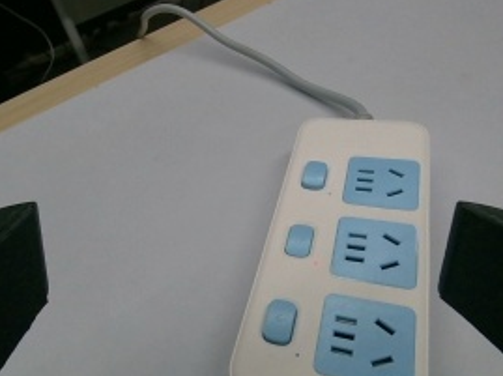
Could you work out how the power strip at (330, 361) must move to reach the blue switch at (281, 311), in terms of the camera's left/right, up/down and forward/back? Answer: 0.6 inches to the left, then 0.6 inches up, then 0.6 inches forward
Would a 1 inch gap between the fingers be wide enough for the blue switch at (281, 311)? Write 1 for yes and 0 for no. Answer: 1
